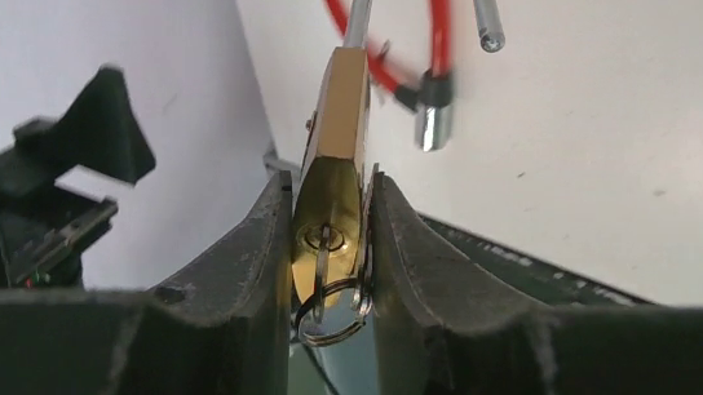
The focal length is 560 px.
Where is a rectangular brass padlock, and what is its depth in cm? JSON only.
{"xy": [327, 203], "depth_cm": 12.0}
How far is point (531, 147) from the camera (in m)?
0.36
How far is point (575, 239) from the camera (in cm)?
34.9
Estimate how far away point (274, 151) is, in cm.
86.7
